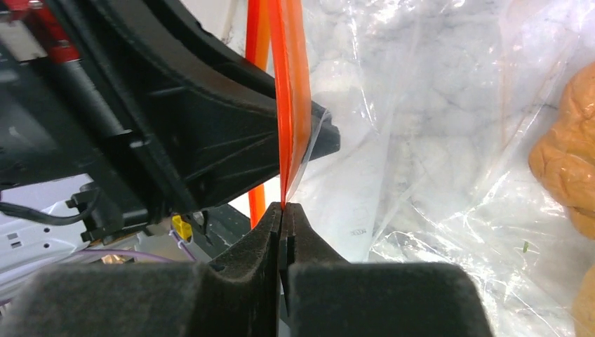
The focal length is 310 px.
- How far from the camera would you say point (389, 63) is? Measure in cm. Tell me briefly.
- Somewhere near 20.2 cm.
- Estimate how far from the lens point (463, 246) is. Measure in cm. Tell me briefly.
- Approximately 20.6 cm.
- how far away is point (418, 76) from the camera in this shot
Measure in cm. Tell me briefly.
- That's 19.2 cm.
